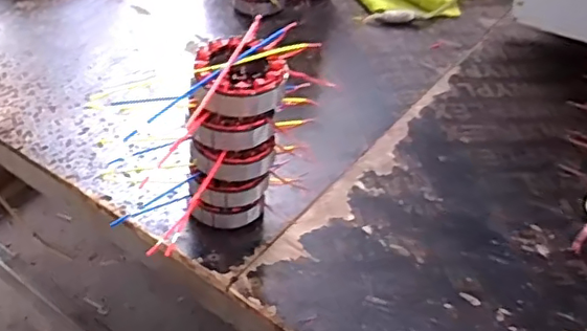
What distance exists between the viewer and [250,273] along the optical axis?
0.60m

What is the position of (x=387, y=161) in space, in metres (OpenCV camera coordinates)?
(0.113, -0.003, 0.757)

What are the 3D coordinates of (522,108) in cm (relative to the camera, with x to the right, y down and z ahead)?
(30.8, -7.5, 86.5)

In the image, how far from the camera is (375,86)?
2.927ft

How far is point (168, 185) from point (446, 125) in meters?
0.38

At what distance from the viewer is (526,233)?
0.69 metres

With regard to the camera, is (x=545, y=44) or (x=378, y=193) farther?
(x=545, y=44)

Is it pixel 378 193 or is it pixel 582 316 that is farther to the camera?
pixel 378 193

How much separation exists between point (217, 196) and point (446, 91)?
414 millimetres

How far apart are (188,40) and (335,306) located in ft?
1.72

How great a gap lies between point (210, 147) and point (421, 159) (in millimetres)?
315

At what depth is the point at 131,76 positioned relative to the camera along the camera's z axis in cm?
86.3

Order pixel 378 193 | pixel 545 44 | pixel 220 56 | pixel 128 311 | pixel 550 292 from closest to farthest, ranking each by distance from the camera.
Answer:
pixel 220 56
pixel 550 292
pixel 378 193
pixel 545 44
pixel 128 311

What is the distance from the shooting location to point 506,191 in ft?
2.44

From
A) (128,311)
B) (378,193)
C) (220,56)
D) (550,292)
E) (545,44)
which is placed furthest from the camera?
(128,311)

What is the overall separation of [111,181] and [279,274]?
0.772ft

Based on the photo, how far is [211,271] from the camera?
1.968ft

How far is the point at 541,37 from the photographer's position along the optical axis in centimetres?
95.6

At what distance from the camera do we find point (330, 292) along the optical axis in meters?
0.60

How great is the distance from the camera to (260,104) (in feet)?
1.77

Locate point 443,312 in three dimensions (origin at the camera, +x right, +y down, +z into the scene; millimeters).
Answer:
(144, 146, 596)

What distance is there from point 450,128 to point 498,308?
0.933ft

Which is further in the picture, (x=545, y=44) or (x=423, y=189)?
(x=545, y=44)
